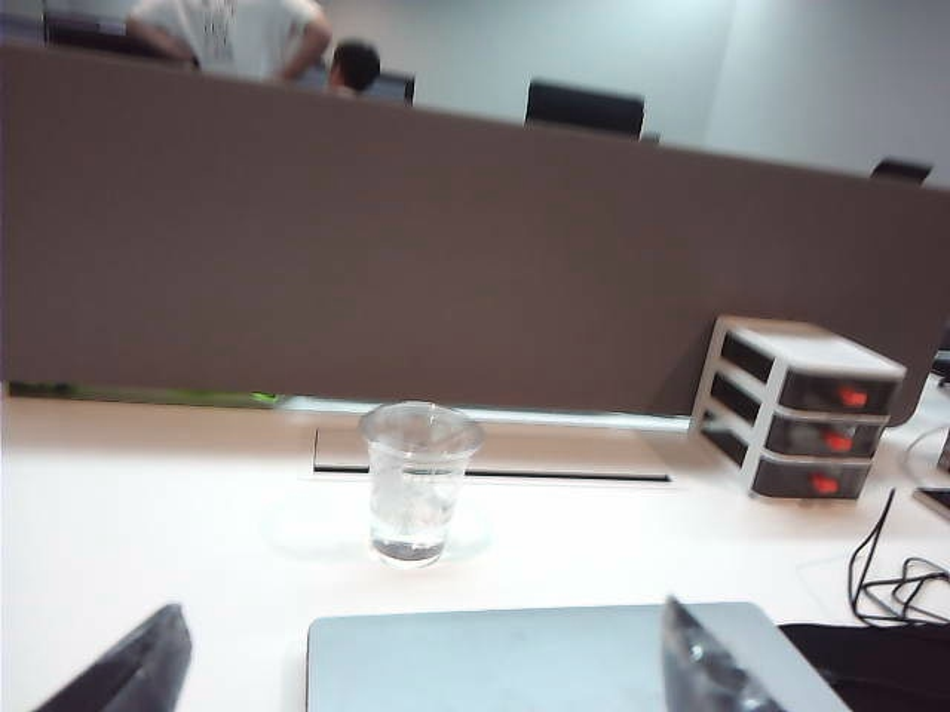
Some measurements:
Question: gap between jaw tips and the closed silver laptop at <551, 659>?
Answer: 0.355 meters

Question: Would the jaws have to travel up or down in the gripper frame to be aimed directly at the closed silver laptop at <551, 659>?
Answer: down

